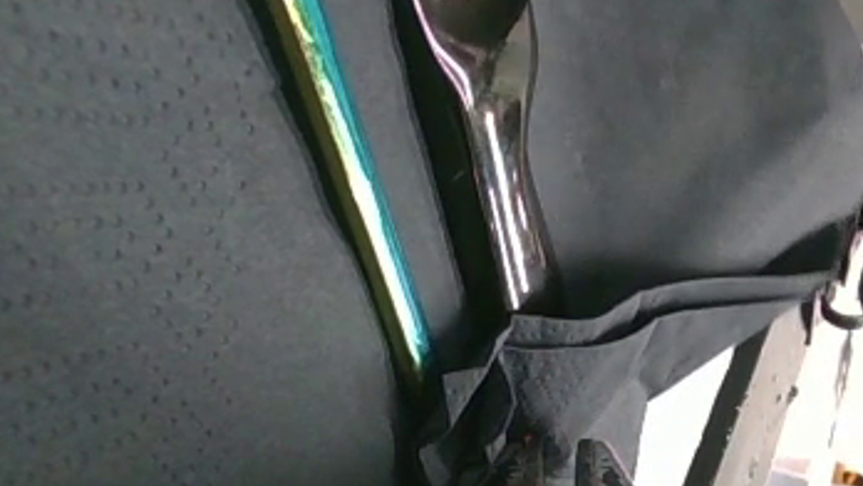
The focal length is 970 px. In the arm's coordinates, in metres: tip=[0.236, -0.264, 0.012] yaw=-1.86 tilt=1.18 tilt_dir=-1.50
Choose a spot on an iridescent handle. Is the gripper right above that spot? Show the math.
Iridescent handle: at (311, 80)
Going straight down, the gripper lands at: (509, 451)
Gap right in the image ≈ -0.037 m
Gap up in the image ≈ 0.069 m
Image right, in the arm's axes = (cos(yaw), sin(yaw)) = (cos(-1.86), sin(-1.86)) = (-0.285, -0.958)
Image up, in the arm's axes = (-sin(yaw), cos(yaw)) = (0.958, -0.285)
Move = gap right * image right + gap up * image up = -0.037 * (-0.285, -0.958) + 0.069 * (0.958, -0.285) = (0.077, 0.016) m
Goal = tip + move = (0.236, -0.264) + (0.077, 0.016) = (0.313, -0.248) m
Length of the move = sqrt(0.077^2 + 0.016^2) = 0.079 m
Lined up (within 0.02 m)? 0.079 >= 0.02, so no
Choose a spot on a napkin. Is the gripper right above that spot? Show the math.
Napkin: at (678, 70)
Going straight down, the gripper lands at: (509, 451)
Gap right in the image ≈ 0.053 m
Gap up in the image ≈ 0.047 m
Image right, in the arm's axes = (cos(yaw), sin(yaw)) = (cos(-1.86), sin(-1.86)) = (-0.285, -0.958)
Image up, in the arm's axes = (-sin(yaw), cos(yaw)) = (0.958, -0.285)
Move = gap right * image right + gap up * image up = 0.053 * (-0.285, -0.958) + 0.047 * (0.958, -0.285) = (0.030, -0.064) m
Goal = tip + move = (0.236, -0.264) + (0.030, -0.064) = (0.266, -0.328) m
Length of the move = sqrt(0.030^2 + (-0.064)^2) = 0.071 m
Lined up (within 0.02 m)? 0.071 >= 0.02, so no
